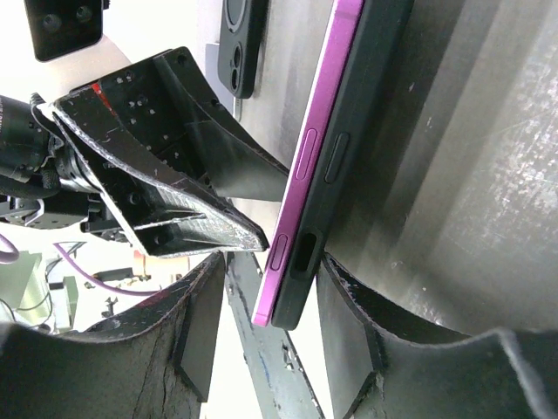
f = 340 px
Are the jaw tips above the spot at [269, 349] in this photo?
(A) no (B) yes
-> B
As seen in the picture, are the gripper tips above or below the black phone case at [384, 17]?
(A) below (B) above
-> A
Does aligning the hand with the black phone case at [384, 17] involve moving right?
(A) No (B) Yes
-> B
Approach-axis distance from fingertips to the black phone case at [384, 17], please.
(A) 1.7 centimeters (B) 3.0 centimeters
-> B
